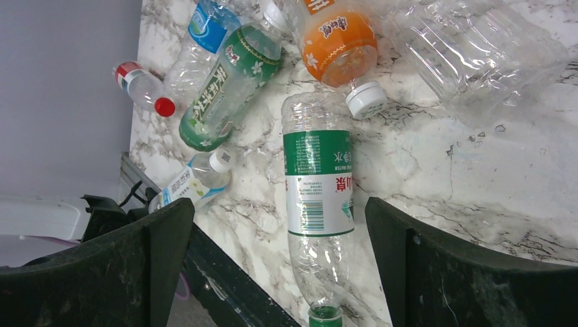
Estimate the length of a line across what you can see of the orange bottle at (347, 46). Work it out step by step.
Physical size ≈ 6.0 cm
Edges: (306, 66), (374, 34)
Size in pixels = √((374 − 306)² + (66 − 34)²) = 75 px
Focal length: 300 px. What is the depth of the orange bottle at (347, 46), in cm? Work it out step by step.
Depth = focal length × physical size ÷ size in pixels = 300 × 6.0 ÷ 75 = 24.0 cm
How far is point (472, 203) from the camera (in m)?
0.22
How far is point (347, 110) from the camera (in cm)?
27.6
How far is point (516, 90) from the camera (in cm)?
20.0
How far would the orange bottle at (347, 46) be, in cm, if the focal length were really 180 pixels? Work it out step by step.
Depth = focal length × physical size ÷ size in pixels = 180 × 6.0 ÷ 75 = 14.4 cm
